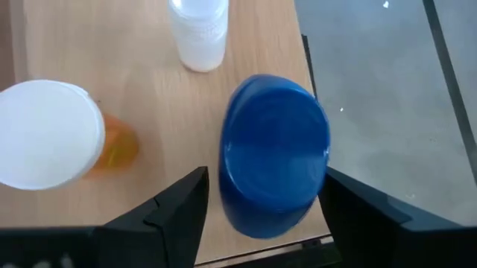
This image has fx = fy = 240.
Q1. Does the blue jar at x=254, y=186 miss out on being the more distant of it and the white bottle at x=197, y=16 from the lens?
A1. Yes.

Q2. With two side-by-side cameras at this spot, which would have the bigger pixel offset between views: the white bottle at x=197, y=16 or the blue jar at x=254, y=186?
A2. The blue jar.

